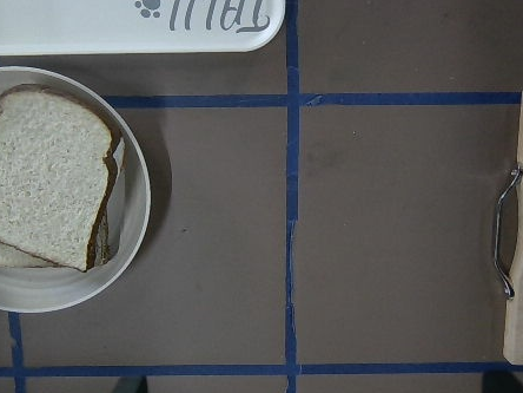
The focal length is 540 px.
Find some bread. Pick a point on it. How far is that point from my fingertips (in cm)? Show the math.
Where the fingertips would meet: pixel (312, 389), depth ≈ 16.0 cm
Bread: pixel (45, 169), depth ≈ 42.8 cm
Forward = object depth − fingertip depth = 42.8 − 16.0 = 26.8 cm
Right of the fingertips ≈ -19.2 cm
Down from the fingertips ≈ -7.1 cm
Straight-line distance = √(forward² + right² + down²) = √(26.8² + (-19.2)² + (-7.1)²) = 33.7 cm
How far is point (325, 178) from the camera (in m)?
0.462
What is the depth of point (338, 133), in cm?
45.6
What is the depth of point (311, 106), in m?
0.452
